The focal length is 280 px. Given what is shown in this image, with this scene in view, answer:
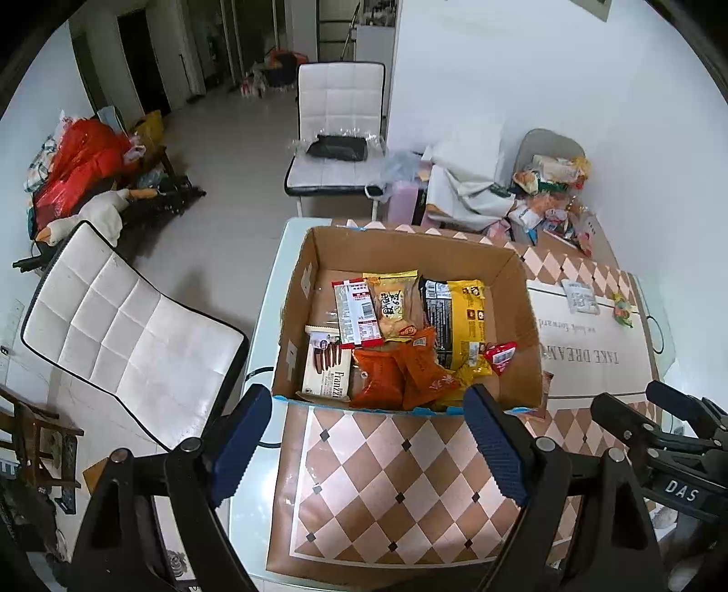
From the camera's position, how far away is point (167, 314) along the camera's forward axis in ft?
2.413

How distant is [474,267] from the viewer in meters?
0.442

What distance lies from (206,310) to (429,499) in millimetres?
1242

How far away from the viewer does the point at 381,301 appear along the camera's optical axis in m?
0.415

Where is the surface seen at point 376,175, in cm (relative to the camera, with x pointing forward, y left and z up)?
(104.4, -4.1, 54.3)

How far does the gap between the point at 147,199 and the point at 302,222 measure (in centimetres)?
136.0

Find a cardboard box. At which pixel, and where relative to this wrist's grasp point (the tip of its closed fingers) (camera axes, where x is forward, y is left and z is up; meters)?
(519, 291), offset (0.251, -0.233, 0.062)

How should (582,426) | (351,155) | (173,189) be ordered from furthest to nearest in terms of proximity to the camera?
(173,189)
(351,155)
(582,426)

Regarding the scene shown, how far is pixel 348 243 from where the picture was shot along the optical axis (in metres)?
0.418

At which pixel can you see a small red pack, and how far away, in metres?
(500, 355), 0.371 metres

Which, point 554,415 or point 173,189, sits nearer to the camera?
point 554,415

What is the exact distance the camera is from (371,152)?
3.696 feet

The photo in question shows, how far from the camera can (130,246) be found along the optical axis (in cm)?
128.2

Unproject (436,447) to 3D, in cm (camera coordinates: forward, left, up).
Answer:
(36.4, -10.2, -20.2)

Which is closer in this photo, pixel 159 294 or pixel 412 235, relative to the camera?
pixel 412 235

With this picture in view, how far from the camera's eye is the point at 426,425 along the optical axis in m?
0.380

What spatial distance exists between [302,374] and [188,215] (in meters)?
1.675

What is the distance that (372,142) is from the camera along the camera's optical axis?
1.147 m

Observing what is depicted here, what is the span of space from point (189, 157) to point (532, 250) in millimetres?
2567
